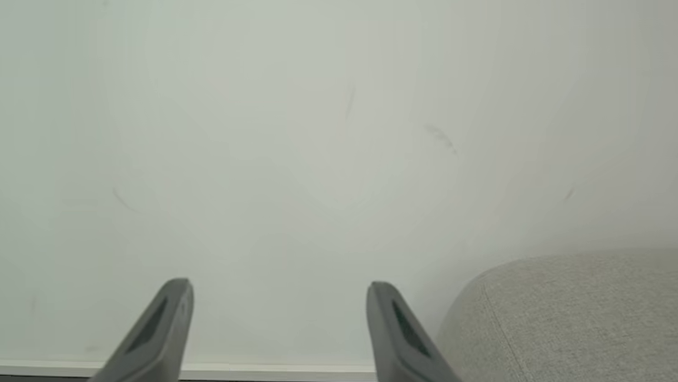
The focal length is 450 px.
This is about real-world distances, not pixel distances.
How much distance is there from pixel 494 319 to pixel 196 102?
413 millimetres

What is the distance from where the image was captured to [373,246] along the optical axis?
0.614m

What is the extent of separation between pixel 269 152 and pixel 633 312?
41.0cm

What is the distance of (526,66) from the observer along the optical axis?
1.758ft

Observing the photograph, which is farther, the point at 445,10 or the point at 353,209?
the point at 353,209

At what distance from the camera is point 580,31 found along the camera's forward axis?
1.715 ft

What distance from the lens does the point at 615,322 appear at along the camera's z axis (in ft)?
1.134

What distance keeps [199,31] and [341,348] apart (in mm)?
485

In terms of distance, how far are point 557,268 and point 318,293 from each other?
12.77 inches

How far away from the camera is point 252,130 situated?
0.561 metres

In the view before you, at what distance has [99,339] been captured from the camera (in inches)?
26.79

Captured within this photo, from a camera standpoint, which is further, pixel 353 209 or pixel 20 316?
pixel 20 316

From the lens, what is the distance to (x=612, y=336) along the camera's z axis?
13.09 inches

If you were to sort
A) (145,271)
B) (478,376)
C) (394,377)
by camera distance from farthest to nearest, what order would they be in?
(145,271)
(478,376)
(394,377)

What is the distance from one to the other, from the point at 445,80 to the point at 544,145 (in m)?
0.143

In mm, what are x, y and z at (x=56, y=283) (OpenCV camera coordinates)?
(-450, 142, 642)

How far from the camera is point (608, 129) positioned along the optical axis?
55.7 centimetres

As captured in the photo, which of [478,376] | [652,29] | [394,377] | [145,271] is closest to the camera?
[394,377]

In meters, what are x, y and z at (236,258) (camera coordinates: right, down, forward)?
(-0.150, 0.096, 0.624)

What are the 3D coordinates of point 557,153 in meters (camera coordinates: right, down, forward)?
(0.255, -0.042, 0.569)

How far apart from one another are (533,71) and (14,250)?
0.751m

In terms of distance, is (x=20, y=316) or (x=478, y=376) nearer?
(x=478, y=376)

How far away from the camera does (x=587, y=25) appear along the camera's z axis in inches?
20.52
